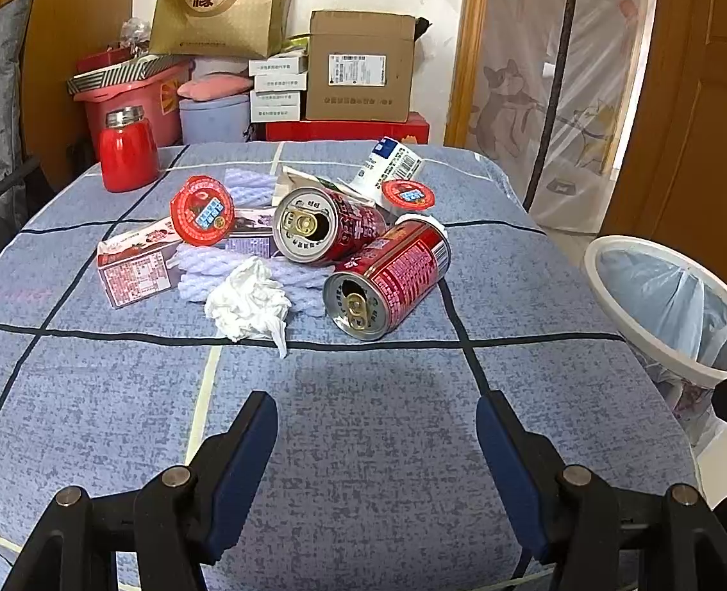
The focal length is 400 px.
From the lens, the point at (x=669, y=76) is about 92.0cm away.
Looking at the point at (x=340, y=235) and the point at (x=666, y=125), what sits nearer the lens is the point at (x=340, y=235).
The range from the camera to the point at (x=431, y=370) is 22.7cm.
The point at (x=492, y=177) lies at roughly 55.9cm from the camera.
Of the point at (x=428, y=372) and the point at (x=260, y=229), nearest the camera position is the point at (x=428, y=372).
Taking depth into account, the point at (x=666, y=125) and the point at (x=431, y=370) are 142.8cm apart.
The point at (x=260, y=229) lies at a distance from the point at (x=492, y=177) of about 41.0cm.
